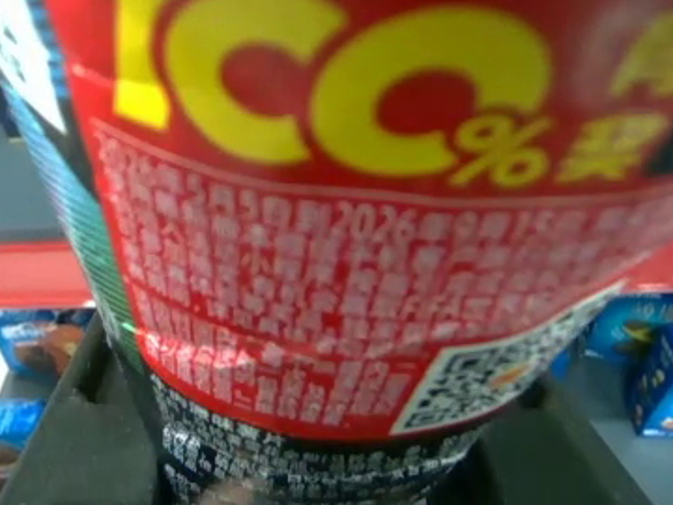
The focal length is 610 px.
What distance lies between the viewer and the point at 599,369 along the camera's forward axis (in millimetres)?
668

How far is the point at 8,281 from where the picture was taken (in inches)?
12.87

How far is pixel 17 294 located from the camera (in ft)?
1.086

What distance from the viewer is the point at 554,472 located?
81 millimetres

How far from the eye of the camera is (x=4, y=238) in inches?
12.55

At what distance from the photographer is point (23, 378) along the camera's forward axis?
0.624 meters

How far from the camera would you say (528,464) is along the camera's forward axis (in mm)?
81

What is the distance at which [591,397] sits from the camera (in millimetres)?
650

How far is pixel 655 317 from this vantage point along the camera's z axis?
0.601m
